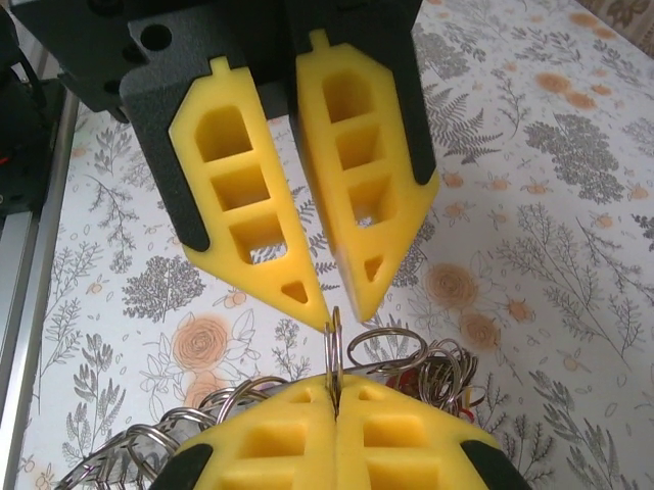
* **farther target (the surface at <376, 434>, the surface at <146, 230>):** surface at <146, 230>
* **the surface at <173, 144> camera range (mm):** 83
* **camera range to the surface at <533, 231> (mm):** 347
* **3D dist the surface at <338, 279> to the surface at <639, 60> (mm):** 506
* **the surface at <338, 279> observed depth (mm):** 319
